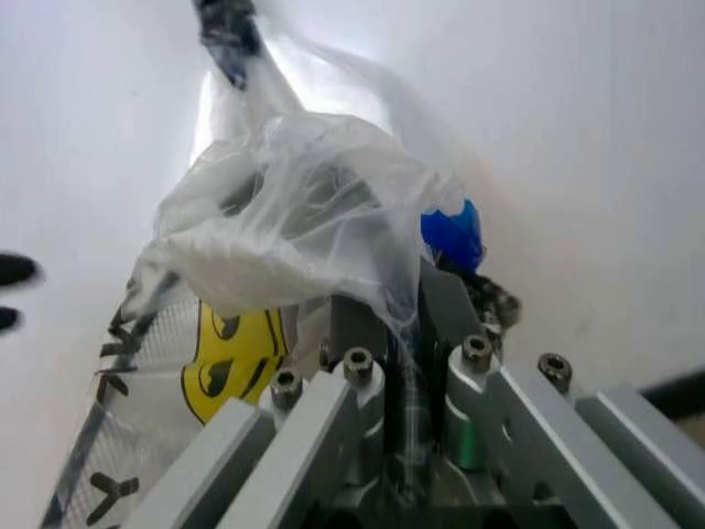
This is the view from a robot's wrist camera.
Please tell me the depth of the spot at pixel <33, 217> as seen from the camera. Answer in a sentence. The z-distance from the camera to the spot at pixel <33, 217> is 43.6 centimeters.
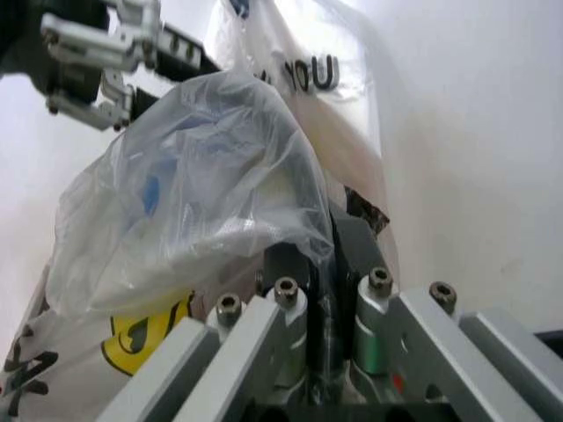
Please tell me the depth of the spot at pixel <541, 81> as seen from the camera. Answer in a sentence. The z-distance from the camera to the spot at pixel <541, 81> is 36.5 centimeters.
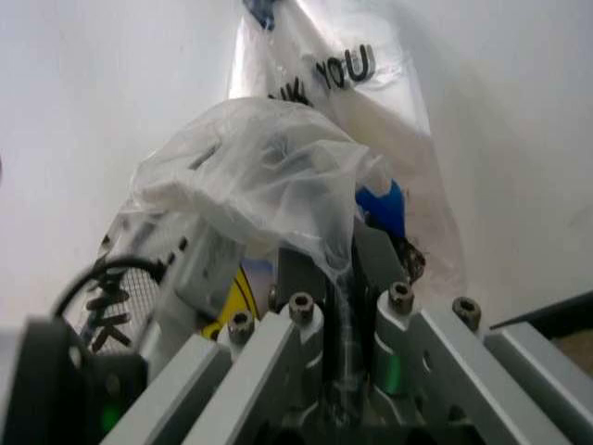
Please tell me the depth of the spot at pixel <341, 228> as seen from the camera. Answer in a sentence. The z-distance from the camera to the spot at pixel <341, 228> is 10.7 centimeters.
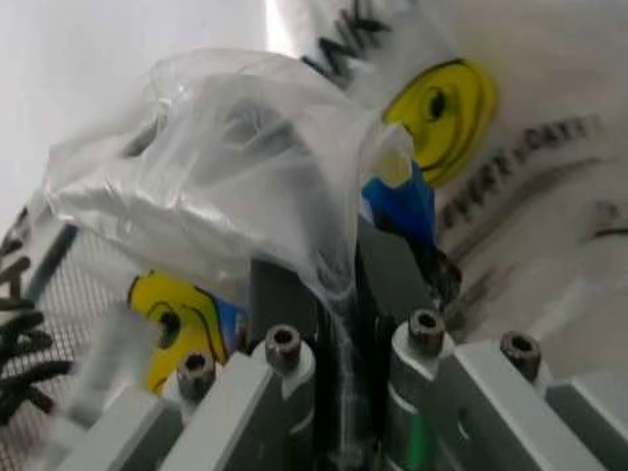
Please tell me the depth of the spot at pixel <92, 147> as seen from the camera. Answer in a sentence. The z-distance from the camera to the spot at pixel <92, 147> is 15.5 centimeters.
